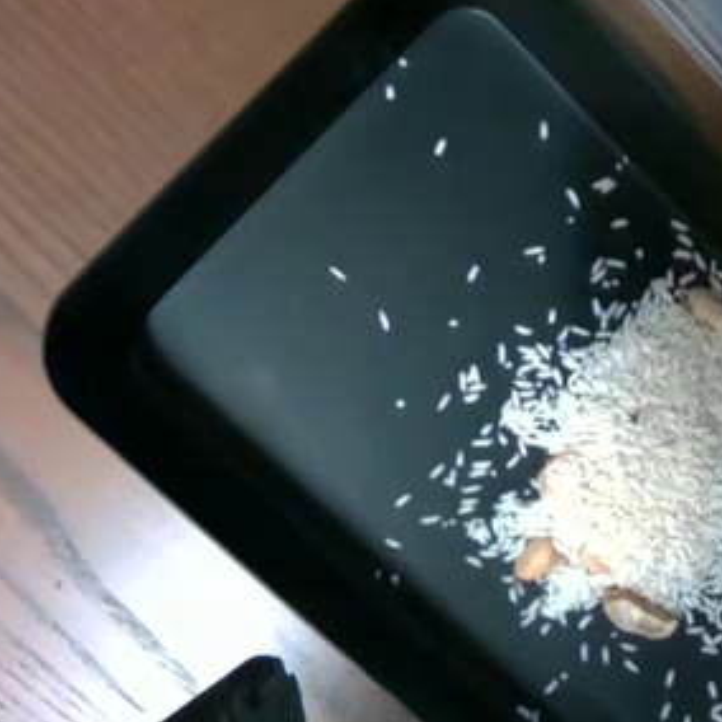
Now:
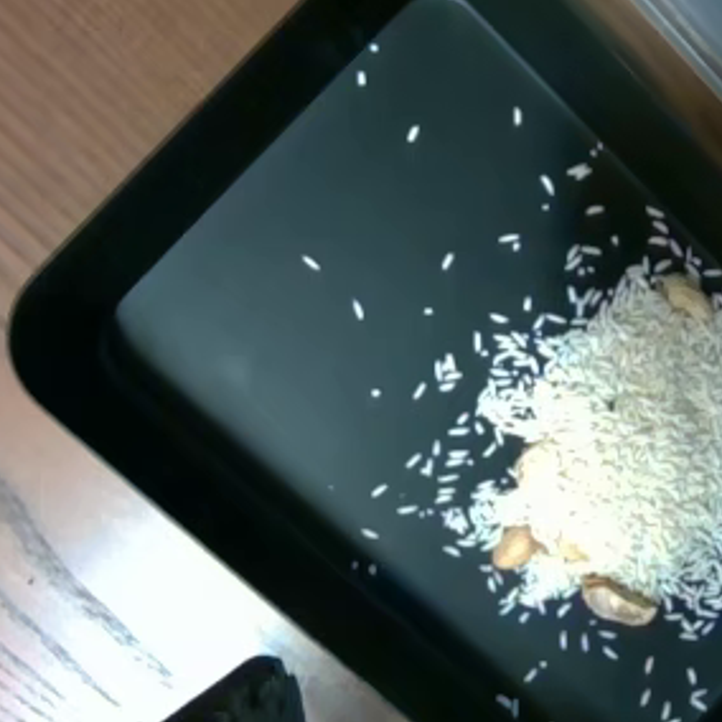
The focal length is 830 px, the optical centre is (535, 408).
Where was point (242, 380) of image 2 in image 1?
[269, 389]
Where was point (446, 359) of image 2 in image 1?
[470, 370]
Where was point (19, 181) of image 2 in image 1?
[53, 192]
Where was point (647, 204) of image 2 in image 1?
[671, 218]
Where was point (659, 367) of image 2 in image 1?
[683, 380]
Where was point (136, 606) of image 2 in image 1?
[161, 612]
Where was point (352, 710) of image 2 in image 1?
[372, 719]
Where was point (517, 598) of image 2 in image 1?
[538, 610]
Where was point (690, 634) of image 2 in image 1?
[711, 648]
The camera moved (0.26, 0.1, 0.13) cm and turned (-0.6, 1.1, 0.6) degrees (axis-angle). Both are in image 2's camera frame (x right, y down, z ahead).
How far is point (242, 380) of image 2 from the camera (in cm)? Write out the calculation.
In image 1: (269, 389)
Lens distortion: small
Corrected for the turn = (269, 389) rotated by (0.6, -1.1, -0.6) degrees = (251, 383)
Disparity in x = 251 - 242 = 9 px, too small to triangulate
Depth by eye ~ 27.4 cm
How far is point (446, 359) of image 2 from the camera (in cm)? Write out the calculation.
In image 1: (470, 370)
Lens distortion: small
Corrected for the turn = (470, 370) rotated by (0.6, -1.1, -0.6) degrees = (453, 362)
Disparity in x = 453 - 446 = 7 px, too small to triangulate
Depth by eye ~ 28.1 cm
